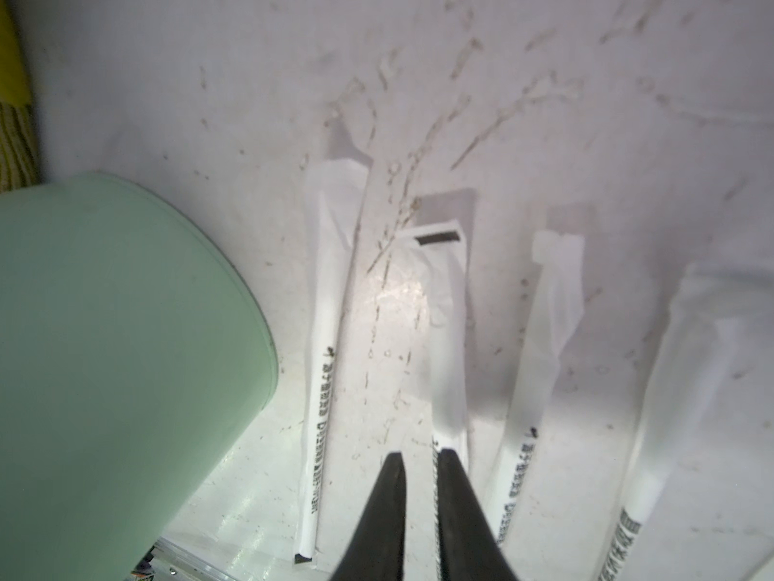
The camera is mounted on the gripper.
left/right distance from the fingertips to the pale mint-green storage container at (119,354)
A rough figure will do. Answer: left 7 cm
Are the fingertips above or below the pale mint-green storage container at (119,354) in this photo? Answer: below
